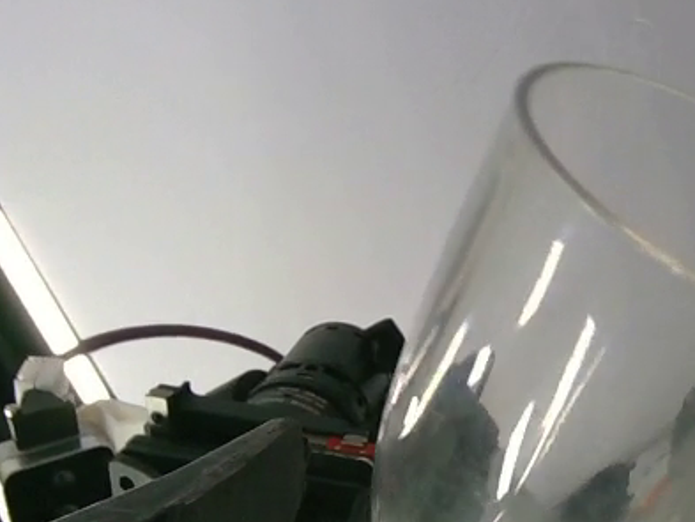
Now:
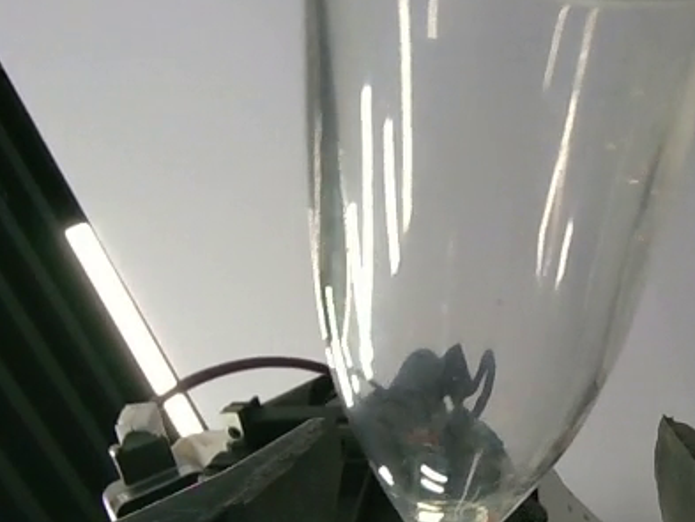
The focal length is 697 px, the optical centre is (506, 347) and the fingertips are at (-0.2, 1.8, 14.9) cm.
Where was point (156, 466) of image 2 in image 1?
[57, 433]
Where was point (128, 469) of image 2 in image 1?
[23, 433]
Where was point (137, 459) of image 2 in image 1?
[36, 423]
